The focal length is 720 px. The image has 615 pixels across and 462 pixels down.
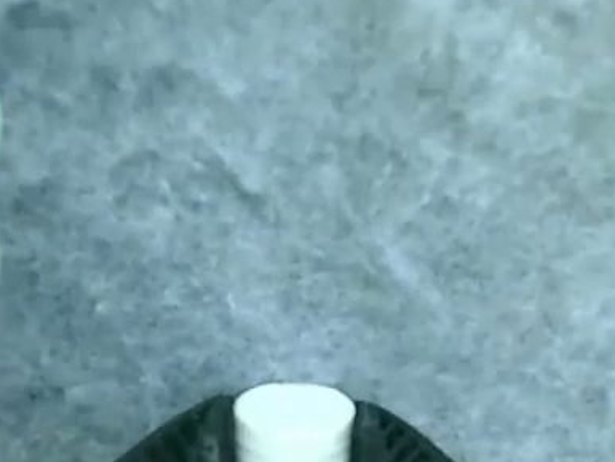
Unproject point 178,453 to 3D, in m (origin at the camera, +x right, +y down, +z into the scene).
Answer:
(-0.019, 0.033, 0.104)

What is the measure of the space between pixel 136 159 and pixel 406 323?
0.166 feet

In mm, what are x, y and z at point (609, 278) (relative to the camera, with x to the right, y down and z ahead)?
(49, 8, 115)

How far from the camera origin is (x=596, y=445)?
0.403 ft

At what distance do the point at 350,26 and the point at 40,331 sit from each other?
70 mm

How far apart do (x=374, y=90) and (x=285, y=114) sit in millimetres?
14

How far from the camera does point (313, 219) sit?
114 mm

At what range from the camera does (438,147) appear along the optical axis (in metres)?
0.111

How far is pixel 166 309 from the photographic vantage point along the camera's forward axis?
11.8cm

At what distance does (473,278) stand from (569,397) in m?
0.028

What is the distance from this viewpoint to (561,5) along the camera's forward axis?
0.106m

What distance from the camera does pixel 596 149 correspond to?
4.35 inches

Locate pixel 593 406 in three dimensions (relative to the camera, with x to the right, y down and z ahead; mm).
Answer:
(49, 30, 121)

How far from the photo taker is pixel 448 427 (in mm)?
123

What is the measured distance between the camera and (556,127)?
0.360 feet

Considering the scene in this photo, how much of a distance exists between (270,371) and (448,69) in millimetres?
56

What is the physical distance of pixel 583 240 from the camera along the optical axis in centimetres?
11.4
